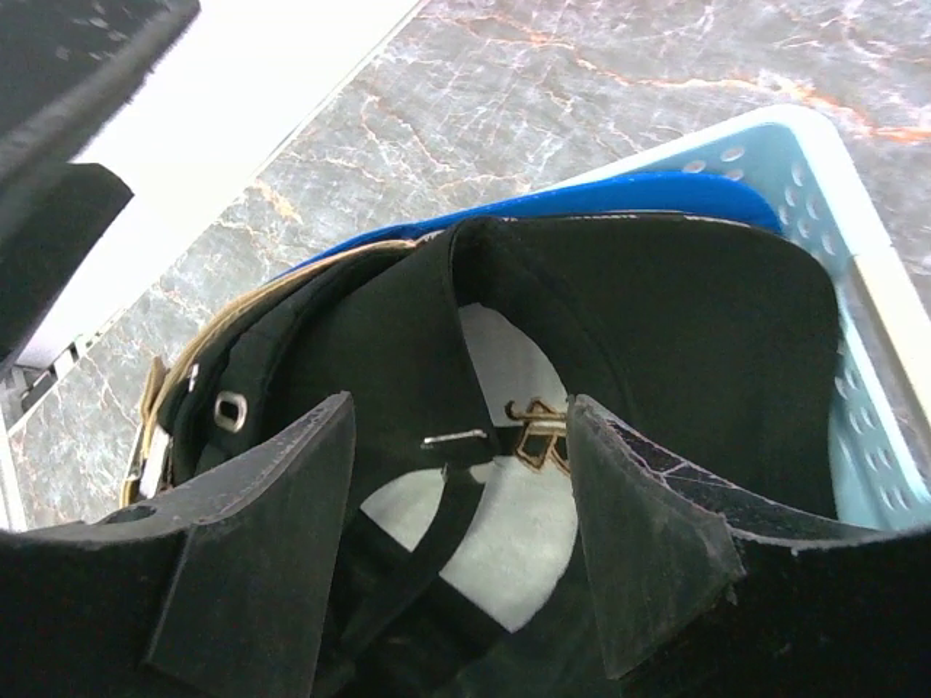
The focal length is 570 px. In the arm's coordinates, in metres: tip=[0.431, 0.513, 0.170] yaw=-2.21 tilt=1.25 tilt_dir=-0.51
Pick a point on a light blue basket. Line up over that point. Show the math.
Light blue basket: pixel (783, 151)
Where the gripper would land: (556, 467)
Gap right in the picture ≈ 0.101 m
Gap up in the picture ≈ 0.104 m
Picture right, in the arm's axes = (cos(yaw), sin(yaw)) = (cos(-2.21), sin(-2.21)) = (-0.597, -0.803)
Picture up, in the arm's axes = (-sin(yaw), cos(yaw)) = (0.803, -0.597)
Move = gap right · picture right + gap up · picture up = 0.101 · (-0.597, -0.803) + 0.104 · (0.803, -0.597) = (0.023, -0.143) m
Goal = tip + move = (0.431, 0.513) + (0.023, -0.143) = (0.454, 0.370) m
Distance to move = √(0.023² + (-0.143)²) = 0.145 m
Lined up already (within 0.02 m)? 0.145 ≥ 0.02, so no
